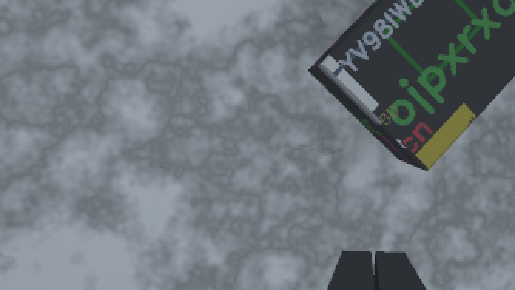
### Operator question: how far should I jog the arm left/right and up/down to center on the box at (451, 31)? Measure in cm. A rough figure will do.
To line the gripper up with the box at (451, 31), it should move 2 centimetres to the right and 5 centimetres up.

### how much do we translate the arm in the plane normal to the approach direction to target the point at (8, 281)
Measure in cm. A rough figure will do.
Before approaching the point at (8, 281), the arm must first move 11 centimetres to the left and 3 centimetres down.

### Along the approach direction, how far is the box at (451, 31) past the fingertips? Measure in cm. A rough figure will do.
Only counting the approach direction, the box at (451, 31) is forward of the fingertip plane by 5 centimetres.

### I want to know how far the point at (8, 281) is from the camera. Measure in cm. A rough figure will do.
Seen from the camera, the point at (8, 281) lies at a depth of 16 centimetres.

